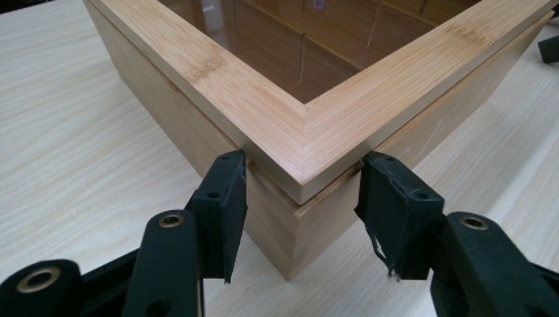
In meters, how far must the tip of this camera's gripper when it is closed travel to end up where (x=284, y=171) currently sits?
0.03

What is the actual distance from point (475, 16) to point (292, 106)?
0.14m

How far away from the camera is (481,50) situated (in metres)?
0.13

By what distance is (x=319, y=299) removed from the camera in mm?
150

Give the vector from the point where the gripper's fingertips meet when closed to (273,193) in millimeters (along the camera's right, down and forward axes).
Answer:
(-12, 4, -20)

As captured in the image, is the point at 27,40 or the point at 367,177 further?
the point at 27,40

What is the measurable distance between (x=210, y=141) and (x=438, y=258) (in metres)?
0.10

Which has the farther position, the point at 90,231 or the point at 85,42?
the point at 85,42

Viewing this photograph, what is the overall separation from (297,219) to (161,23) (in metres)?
0.13

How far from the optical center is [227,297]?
150mm

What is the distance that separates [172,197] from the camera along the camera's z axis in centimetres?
18.6

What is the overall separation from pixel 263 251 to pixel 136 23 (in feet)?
0.46

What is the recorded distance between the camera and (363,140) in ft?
0.29

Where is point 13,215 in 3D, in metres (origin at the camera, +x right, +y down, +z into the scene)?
(-0.164, 0.035, 0.176)

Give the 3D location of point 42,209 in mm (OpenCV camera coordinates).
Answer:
(-149, 32, 179)

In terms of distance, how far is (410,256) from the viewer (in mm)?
75

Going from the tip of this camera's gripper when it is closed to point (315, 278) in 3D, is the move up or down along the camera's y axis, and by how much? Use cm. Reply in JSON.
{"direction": "down", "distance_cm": 5.8}

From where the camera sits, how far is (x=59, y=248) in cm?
16.4

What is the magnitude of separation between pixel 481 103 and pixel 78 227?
31.3cm

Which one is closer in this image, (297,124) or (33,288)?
(33,288)

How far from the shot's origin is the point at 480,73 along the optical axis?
0.16 metres

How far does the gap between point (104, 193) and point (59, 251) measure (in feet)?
0.13

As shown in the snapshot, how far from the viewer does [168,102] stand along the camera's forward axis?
0.17m

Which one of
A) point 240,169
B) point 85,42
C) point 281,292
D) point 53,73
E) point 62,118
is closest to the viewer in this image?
point 240,169

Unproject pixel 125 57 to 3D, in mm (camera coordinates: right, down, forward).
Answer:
(-107, -70, 198)

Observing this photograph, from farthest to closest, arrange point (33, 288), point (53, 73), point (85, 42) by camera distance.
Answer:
point (85, 42) → point (53, 73) → point (33, 288)

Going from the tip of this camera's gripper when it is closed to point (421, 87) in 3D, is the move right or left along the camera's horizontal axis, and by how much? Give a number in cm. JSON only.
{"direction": "right", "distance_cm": 4.2}
